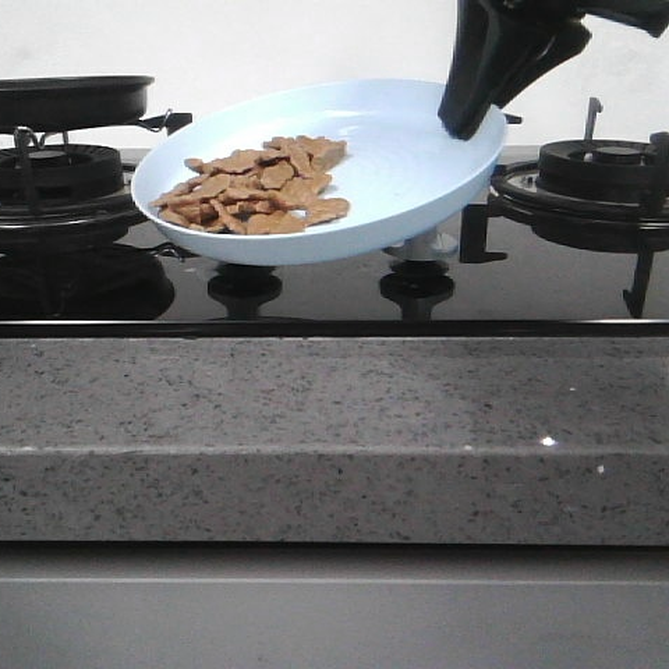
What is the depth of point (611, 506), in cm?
24.0
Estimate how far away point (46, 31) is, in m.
0.750
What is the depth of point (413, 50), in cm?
74.7
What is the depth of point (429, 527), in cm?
24.5
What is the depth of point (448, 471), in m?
0.235
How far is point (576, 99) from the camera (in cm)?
76.3
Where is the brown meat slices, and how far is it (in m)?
(280, 187), 0.330 m
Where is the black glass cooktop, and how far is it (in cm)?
(540, 254), 82.8 cm
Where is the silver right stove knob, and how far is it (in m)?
(423, 247), 0.346 m
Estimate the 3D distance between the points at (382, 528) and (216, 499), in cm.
6.0
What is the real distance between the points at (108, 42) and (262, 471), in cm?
66.6
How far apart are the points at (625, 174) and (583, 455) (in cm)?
30.5
